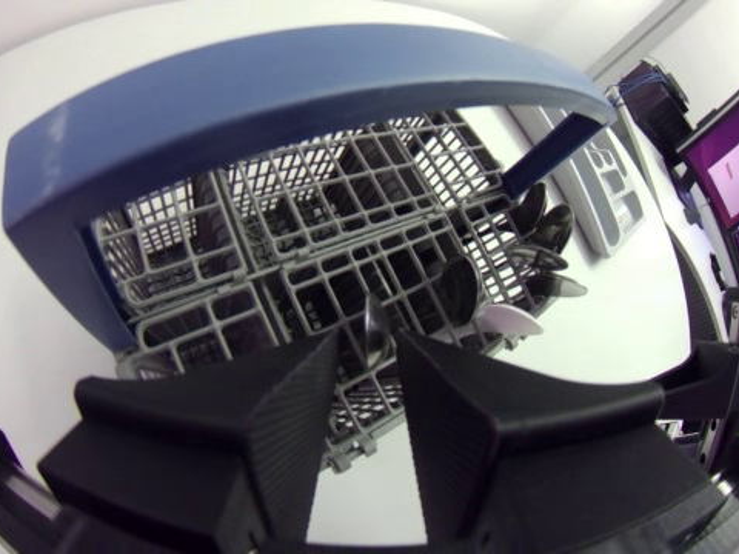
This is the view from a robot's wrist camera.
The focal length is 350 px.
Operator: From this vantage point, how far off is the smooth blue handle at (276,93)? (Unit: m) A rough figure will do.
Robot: 0.04 m
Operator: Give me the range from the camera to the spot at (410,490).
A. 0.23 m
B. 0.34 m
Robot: A. 0.23 m
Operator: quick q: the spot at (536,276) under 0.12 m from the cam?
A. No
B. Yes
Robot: A. No
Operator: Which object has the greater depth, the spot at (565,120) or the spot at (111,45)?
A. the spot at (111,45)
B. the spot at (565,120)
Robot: A. the spot at (111,45)
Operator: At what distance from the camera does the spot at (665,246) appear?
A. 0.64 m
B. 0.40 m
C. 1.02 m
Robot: A. 0.64 m
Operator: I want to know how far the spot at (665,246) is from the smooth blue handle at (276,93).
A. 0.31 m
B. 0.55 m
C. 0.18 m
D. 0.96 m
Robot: D. 0.96 m
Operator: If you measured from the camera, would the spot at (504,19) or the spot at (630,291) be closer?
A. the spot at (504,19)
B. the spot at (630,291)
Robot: B. the spot at (630,291)
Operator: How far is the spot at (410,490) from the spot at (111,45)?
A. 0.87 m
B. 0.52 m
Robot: B. 0.52 m
